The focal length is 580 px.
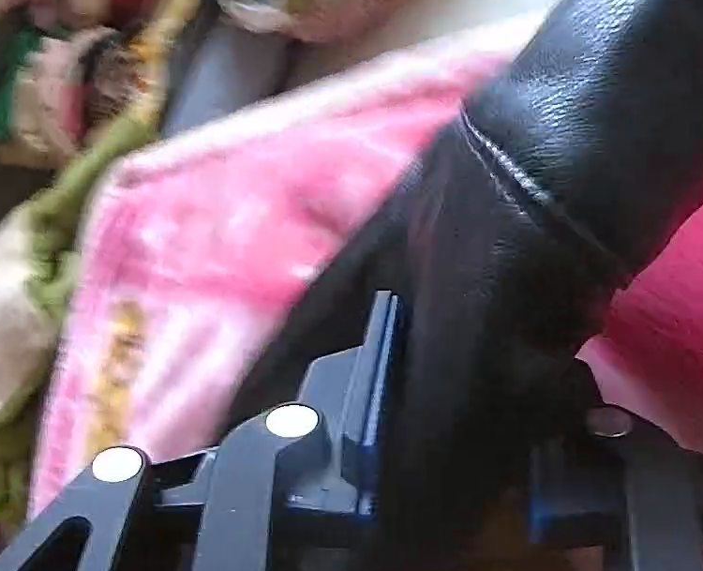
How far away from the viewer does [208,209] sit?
403 mm

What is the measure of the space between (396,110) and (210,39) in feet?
4.59

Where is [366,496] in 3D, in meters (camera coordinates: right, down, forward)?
(0.001, 0.029, 0.076)

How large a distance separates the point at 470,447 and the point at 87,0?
5.479ft

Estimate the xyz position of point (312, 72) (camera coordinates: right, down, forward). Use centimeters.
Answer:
(-11.5, -56.4, 147.4)

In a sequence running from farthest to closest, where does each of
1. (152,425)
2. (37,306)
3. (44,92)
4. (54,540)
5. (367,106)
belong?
(44,92), (37,306), (152,425), (367,106), (54,540)

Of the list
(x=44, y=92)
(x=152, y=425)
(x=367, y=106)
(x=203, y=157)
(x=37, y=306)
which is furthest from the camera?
(x=44, y=92)

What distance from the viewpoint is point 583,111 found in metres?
0.07

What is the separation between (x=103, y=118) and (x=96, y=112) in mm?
35

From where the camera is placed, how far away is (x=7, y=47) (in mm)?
1370

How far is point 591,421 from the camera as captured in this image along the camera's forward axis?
0.08 meters

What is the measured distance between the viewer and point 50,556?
61mm

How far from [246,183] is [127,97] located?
1229mm

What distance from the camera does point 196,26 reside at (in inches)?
56.59

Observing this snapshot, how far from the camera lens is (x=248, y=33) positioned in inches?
57.02

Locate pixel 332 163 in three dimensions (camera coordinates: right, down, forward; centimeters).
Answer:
(-0.9, -5.6, 26.4)

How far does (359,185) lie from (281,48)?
1.42 metres

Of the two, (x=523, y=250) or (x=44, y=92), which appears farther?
(x=44, y=92)

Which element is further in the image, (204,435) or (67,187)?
(67,187)

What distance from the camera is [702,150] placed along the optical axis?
6.9 cm

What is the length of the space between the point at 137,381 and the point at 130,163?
38.3 centimetres

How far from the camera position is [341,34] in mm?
1319
